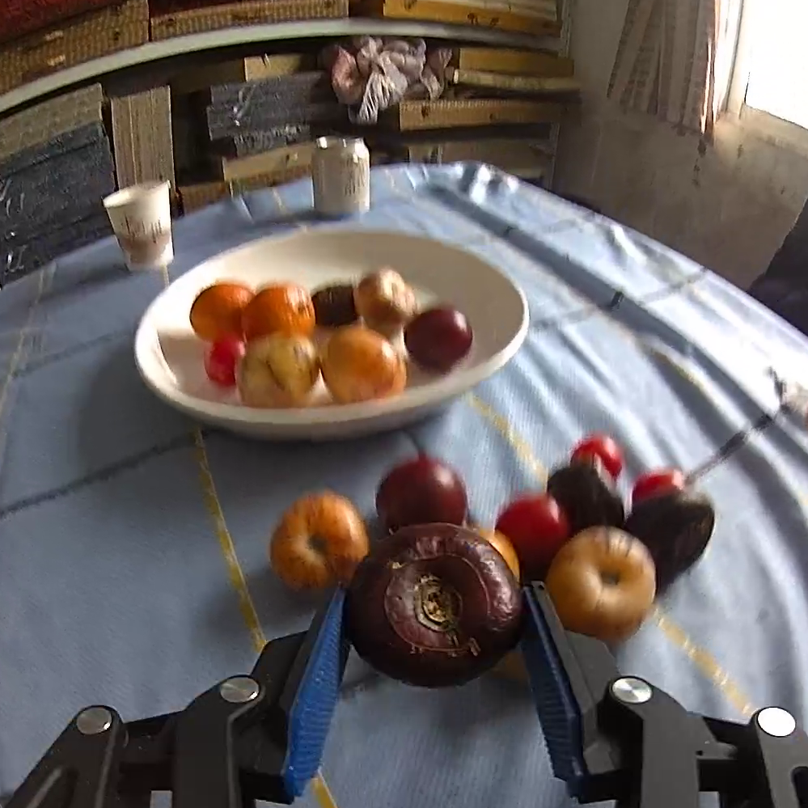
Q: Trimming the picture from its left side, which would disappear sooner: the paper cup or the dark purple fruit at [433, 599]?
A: The paper cup
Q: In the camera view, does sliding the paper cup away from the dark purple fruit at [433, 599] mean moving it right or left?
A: Left
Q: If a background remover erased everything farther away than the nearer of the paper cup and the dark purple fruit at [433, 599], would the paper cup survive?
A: No
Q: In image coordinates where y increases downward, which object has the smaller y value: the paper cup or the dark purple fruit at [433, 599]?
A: The paper cup
